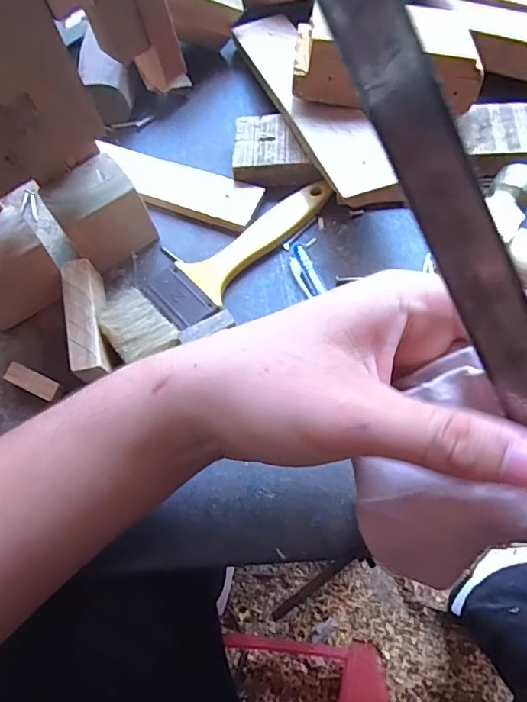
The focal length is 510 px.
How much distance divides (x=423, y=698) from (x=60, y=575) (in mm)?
841

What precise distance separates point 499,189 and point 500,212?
2.1 cm

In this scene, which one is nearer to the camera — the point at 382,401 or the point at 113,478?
the point at 382,401

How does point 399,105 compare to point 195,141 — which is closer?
point 399,105

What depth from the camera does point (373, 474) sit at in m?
0.182

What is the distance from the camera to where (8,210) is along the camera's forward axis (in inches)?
11.44

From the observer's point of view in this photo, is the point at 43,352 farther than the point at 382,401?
Yes

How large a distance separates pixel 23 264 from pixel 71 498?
0.153m

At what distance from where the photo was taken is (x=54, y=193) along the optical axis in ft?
0.957

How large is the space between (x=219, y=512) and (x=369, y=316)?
0.143 metres

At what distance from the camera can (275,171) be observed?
13.05 inches

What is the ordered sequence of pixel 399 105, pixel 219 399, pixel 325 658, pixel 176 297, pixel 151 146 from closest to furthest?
pixel 399 105 < pixel 219 399 < pixel 176 297 < pixel 151 146 < pixel 325 658

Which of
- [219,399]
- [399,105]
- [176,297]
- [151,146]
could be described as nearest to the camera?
[399,105]

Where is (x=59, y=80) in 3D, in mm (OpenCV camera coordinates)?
(-90, -120, 224)

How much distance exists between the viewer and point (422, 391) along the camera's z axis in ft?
0.586

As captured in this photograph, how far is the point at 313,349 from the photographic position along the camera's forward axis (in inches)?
6.55

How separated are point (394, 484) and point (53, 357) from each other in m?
0.215

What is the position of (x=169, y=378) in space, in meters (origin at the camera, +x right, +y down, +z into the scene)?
(-0.034, 0.010, 0.185)

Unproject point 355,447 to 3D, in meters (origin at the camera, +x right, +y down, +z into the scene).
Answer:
(0.029, 0.030, 0.157)

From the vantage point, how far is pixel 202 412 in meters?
0.180

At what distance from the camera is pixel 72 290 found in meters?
0.295

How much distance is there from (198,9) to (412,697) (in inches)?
38.33

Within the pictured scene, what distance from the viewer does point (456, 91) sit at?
30.7cm
